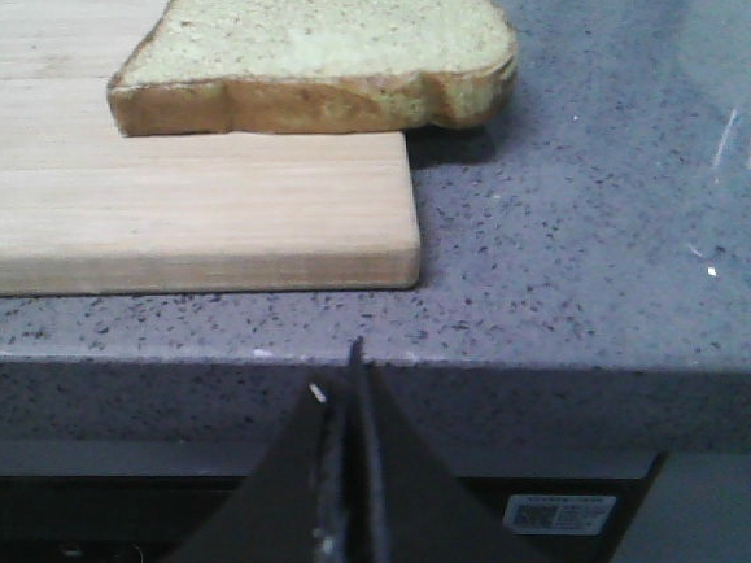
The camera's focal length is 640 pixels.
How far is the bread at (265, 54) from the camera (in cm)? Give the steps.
Physical span ~ 13.9 cm
Opposite edges: (130, 56), (516, 53)
Apparent span = sqrt((516 - 130)**2 + (56 - 53)**2) = 386 px
Depth = focal length * physical span / apparent span = 640 * 13.9 / 386 = 23.0 cm
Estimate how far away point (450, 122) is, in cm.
22.5
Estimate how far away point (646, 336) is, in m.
0.17
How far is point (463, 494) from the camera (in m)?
0.07
